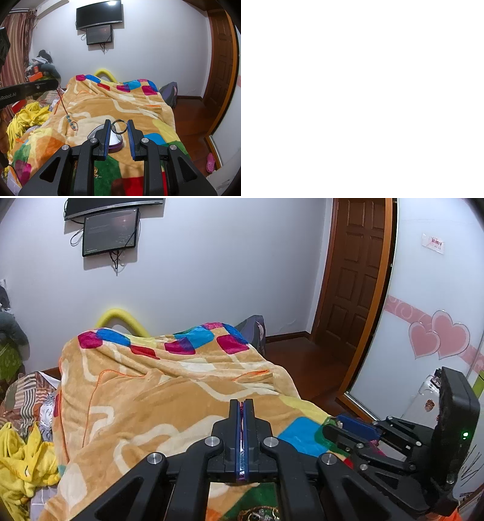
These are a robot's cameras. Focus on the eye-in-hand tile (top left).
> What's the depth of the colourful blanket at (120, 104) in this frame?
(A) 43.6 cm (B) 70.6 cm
(A) 43.6 cm
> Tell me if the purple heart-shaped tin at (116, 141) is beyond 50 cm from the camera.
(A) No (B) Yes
(A) No
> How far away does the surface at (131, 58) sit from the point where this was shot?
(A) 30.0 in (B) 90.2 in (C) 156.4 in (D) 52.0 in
(D) 52.0 in
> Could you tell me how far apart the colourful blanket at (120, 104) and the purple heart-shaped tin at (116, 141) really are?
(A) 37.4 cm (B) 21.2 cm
(B) 21.2 cm
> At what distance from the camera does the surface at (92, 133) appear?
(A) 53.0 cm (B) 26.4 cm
(B) 26.4 cm
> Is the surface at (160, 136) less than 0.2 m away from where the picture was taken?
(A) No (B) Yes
(A) No
